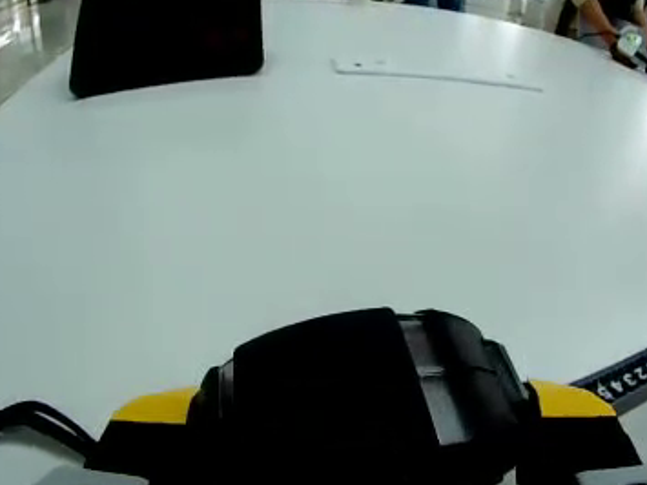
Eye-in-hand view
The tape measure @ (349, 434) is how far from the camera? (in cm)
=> 6.1 cm
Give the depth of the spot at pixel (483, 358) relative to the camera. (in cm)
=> 7.4 cm
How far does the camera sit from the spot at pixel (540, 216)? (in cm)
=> 23.5 cm
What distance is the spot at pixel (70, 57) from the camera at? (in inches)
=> 18.8 in
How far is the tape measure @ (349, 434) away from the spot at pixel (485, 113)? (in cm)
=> 37.2 cm
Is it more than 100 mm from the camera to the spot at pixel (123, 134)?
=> yes
